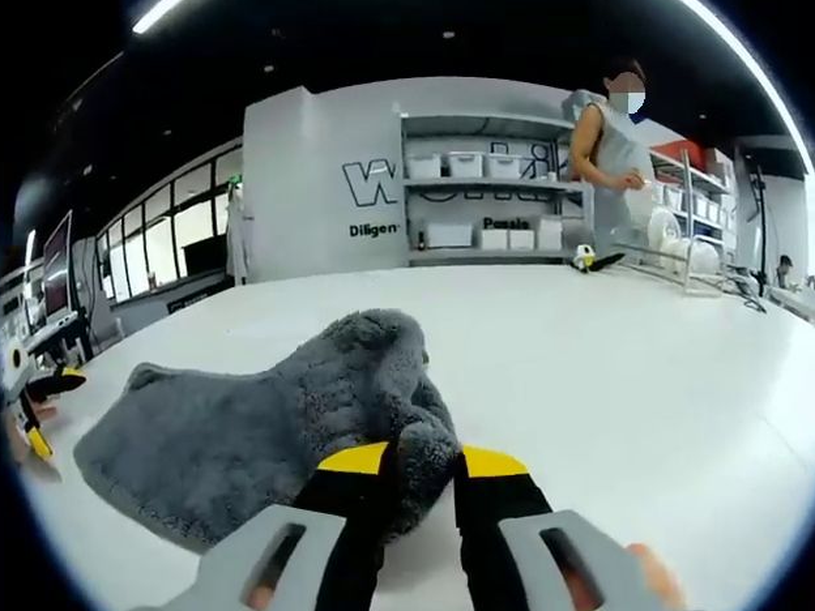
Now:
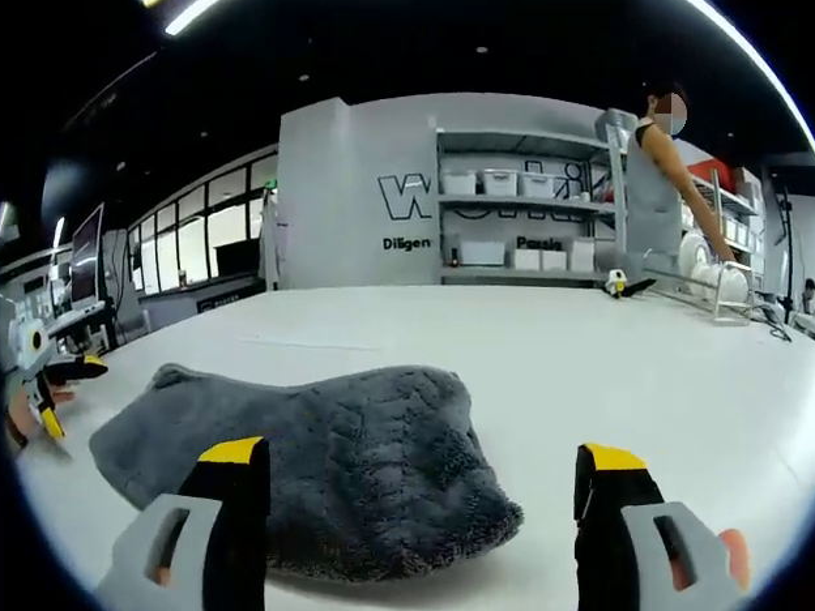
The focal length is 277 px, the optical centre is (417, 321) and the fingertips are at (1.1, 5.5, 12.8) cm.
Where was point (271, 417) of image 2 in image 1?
[244, 405]
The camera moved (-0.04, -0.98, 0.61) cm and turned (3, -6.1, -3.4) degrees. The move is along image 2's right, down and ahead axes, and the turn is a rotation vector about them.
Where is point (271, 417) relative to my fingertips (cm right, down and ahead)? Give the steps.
In image 1: (244, 405)
Lens distortion: too large to triangulate
Estimated depth ≈ 18.7 cm
Right of the camera ≈ -11.6 cm
Down from the camera ≈ 7.6 cm
Offset = (right, down, depth) − fingertips = (-11.6, 7.6, 18.7) − (1.1, 5.5, 12.8) = (-12.7, 2.1, 5.9) cm
Between the fingers? no
